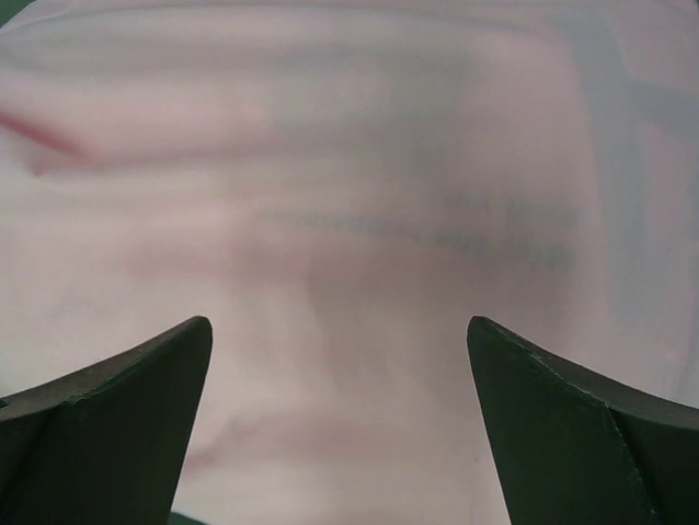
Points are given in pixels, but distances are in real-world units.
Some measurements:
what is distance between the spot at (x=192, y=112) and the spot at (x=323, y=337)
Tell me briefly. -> I get 15.1 centimeters.
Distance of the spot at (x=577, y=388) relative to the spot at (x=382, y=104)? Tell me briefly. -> They're about 17.4 centimeters apart.
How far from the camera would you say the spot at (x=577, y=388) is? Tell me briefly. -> About 8.5 centimeters.
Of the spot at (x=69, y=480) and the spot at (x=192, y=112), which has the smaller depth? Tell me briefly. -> The spot at (x=69, y=480), I think.
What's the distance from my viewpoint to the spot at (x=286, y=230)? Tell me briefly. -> I'd estimate 23.7 centimeters.
